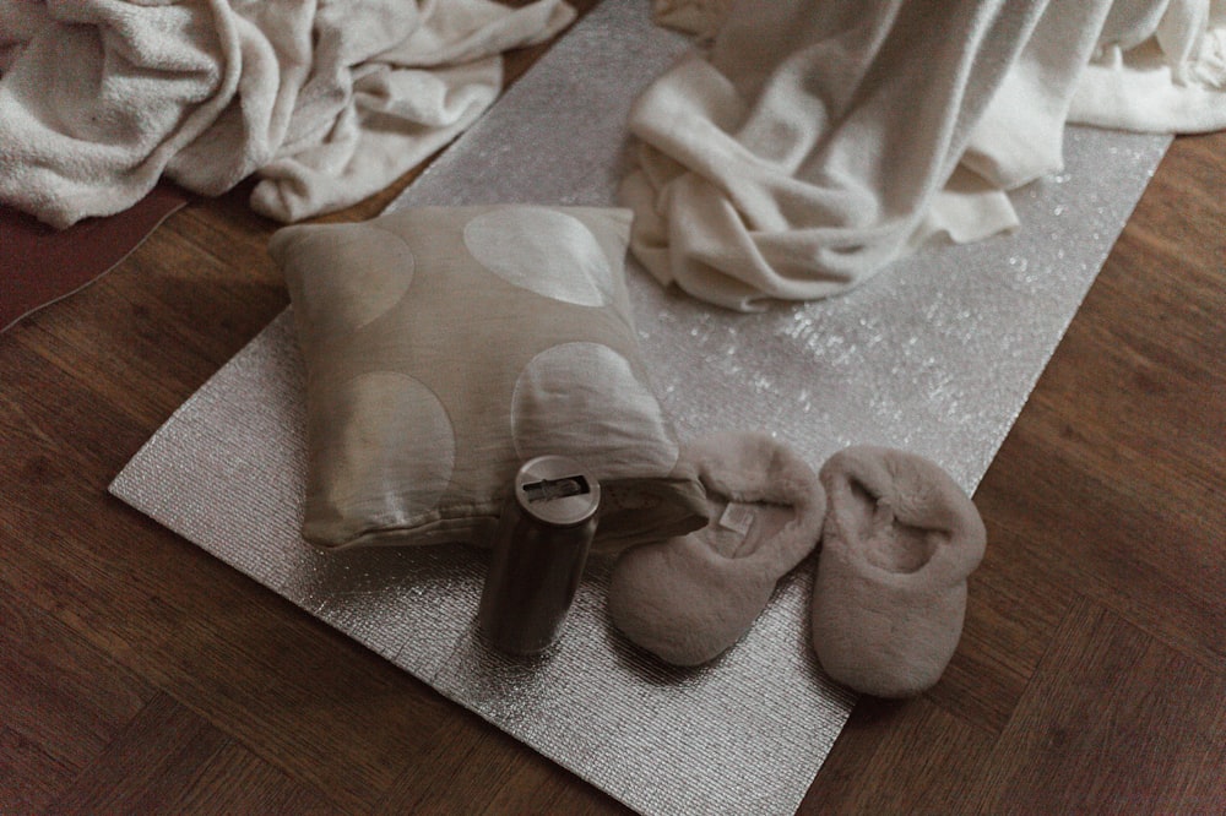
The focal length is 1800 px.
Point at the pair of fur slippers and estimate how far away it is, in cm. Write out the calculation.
Location: (855, 577)
Endpoints: (616, 566), (976, 562)
Size in pixels = √((976 − 616)² + (566 − 562)²) = 360 px
True size ≈ 32.8 cm
Distance = focal length × true size / size in pixels = 1800 × 32.8 / 360 = 164.0 cm
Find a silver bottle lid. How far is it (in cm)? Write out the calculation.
Location: (557, 491)
Endpoints: (515, 477), (600, 505)
Size in pixels = √((600 − 515)² + (505 − 477)²) = 89 px
True size ≈ 7.2 cm
Distance = focal length × true size / size in pixels = 1800 × 7.2 / 89 = 145.6 cm
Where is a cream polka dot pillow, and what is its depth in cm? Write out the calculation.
Location: (475, 375)
Endpoints: (294, 313), (695, 474)
Size in pixels = √((695 − 294)² + (474 − 313)²) = 432 px
True size ≈ 38.2 cm
Distance = focal length × true size / size in pixels = 1800 × 38.2 / 432 = 159.2 cm
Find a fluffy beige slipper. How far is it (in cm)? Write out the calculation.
Location: (891, 571)
Endpoints: (884, 696), (899, 451)
Size in pixels = √((899 − 884)² + (696 − 451)²) = 245 px
True size ≈ 22.4 cm
Distance = focal length × true size / size in pixels = 1800 × 22.4 / 245 = 164.6 cm
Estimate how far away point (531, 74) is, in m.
2.084
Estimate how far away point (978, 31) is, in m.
1.836
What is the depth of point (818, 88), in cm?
193.6
